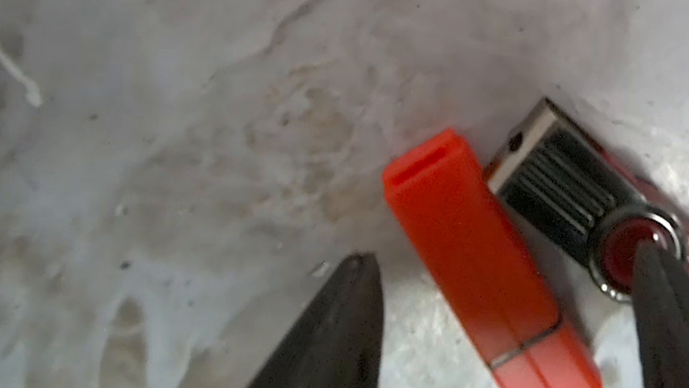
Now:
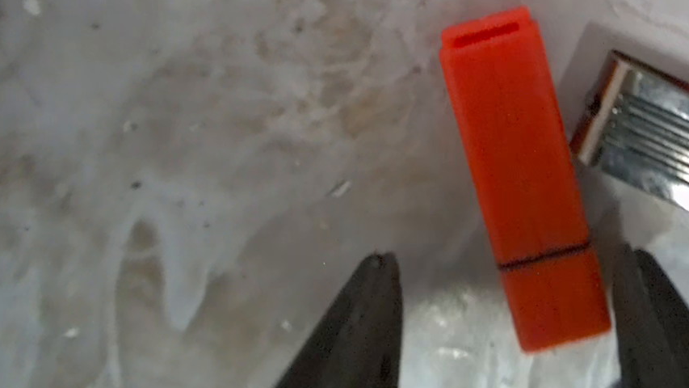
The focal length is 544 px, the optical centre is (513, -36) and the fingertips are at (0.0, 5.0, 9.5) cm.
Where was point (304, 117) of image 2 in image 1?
[287, 203]
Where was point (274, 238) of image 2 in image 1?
[255, 316]
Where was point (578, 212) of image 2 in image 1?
[544, 294]
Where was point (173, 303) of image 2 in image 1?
[155, 378]
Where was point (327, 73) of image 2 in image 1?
[310, 162]
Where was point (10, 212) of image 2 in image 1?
[0, 291]
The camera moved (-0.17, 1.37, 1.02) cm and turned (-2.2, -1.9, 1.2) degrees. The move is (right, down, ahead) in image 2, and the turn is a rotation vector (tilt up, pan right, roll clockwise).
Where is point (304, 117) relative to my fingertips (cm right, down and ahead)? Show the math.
Same point in image 1: (287, 203)
Lens distortion: small, but non-square pixels can throw off triangulation
Estimated depth ≈ 9.4 cm
Right of the camera = (x - centre x) × depth / focal length = (304 - 513) × 9.4 / 544 = -3.6 cm
Down from the camera = (y - centre y) × depth / focal length = (117 - (-36)) × 9.4 / 544 = 2.6 cm
Offset = (right, down, depth) - fingertips = (-3.6, 2.6, 9.4) - (0.0, 5.0, 9.5) = (-3.6, -2.4, -0.1) cm
Is that point where the fingertips would close? no
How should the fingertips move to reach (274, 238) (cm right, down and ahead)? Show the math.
Same point in image 1: (255, 316)
Lens distortion: small, but non-square pixels can throw off triangulation
Estimated depth ≈ 9.7 cm
Right of the camera ≈ -4.2 cm
Down from the camera ≈ 4.6 cm
Offset = (right, down, depth) - fingertips = (-4.2, 4.6, 9.7) - (0.0, 5.0, 9.5) = (-4.2, -0.4, 0.2) cm
Is that point where the fingertips would close? maybe
